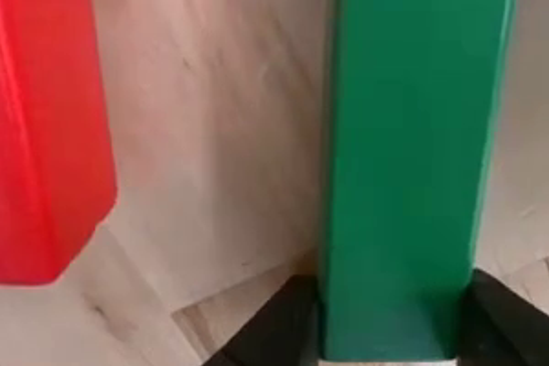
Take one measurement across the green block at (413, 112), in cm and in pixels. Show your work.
Real span ≈ 2.2 cm
Edges: (331, 107), (493, 117)
Apparent span = √((493 − 331)² + (117 − 107)²) = 162 px
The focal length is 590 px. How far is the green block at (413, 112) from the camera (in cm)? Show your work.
Distance from the camera = focal length × real span / apparent span = 590 × 2.2 / 162 = 8.0 cm
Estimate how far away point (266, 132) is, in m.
0.10
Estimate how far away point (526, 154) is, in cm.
10.2
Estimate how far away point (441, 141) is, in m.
0.08
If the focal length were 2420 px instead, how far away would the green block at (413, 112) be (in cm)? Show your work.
Distance from the camera = focal length × real span / apparent span = 2420 × 2.2 / 162 = 32.9 cm
